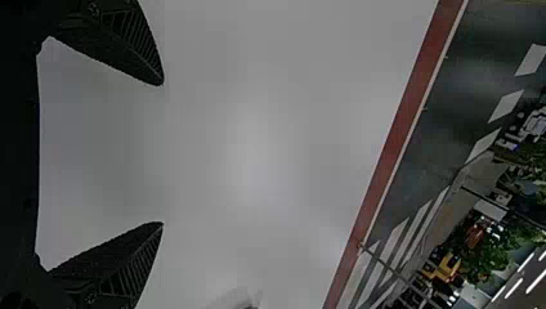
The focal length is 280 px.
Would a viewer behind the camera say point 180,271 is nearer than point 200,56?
No

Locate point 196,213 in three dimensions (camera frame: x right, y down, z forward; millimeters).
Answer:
(-82, 64, 299)

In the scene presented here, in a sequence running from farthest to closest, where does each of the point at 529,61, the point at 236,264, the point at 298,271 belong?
the point at 529,61 → the point at 298,271 → the point at 236,264

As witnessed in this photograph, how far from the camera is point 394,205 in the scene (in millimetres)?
3828

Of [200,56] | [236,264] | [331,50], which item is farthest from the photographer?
[236,264]

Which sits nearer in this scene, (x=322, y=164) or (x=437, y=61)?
(x=322, y=164)

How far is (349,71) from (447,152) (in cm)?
486.2

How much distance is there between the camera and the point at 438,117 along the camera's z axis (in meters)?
3.330

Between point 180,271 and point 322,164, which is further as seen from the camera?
point 322,164

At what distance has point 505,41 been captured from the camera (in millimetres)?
3665

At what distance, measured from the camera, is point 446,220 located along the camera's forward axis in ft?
24.290

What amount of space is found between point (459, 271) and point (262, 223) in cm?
1113.0

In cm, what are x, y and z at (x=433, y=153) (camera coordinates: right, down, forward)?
(226.3, 0.6, 392.1)

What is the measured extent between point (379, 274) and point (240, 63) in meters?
5.782

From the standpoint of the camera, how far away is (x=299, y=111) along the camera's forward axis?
331mm

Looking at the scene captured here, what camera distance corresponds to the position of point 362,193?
57.5 centimetres

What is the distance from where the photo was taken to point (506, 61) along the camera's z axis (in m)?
4.183

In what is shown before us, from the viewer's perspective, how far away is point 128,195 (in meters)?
0.237

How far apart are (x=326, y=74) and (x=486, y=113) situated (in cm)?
606.1

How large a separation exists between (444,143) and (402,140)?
5.432 ft

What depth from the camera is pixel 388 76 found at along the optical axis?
425mm

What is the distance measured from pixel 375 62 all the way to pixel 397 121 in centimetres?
242.9

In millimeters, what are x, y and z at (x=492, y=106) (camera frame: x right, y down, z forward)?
(3993, -860, 5026)
